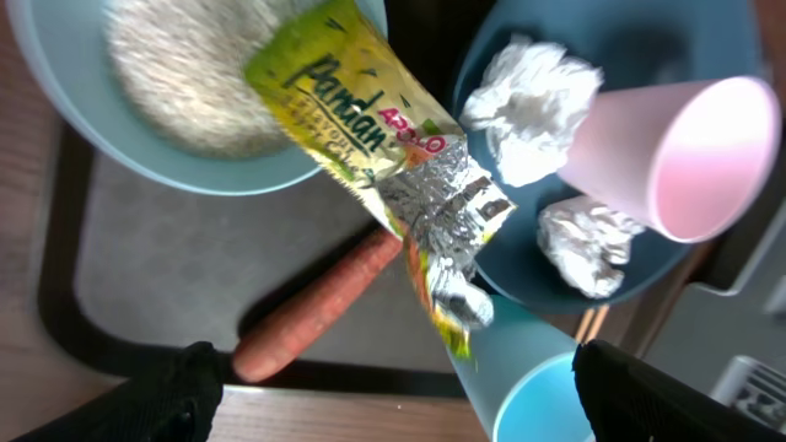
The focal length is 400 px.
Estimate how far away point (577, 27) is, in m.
0.232
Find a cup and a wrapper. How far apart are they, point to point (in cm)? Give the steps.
Cup: pixel (642, 172), depth ≈ 17.7 cm
Wrapper: pixel (587, 232), depth ≈ 23.7 cm
Gap across the image ≈ 2.9 cm
Depth gap = 23.7 − 17.7 = 6.0 cm
Distance = √(gap across the image² + depth gap²) = √(2.9² + 6.0²) = 6.7 cm
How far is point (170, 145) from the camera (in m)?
0.167
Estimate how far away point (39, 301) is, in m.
0.184
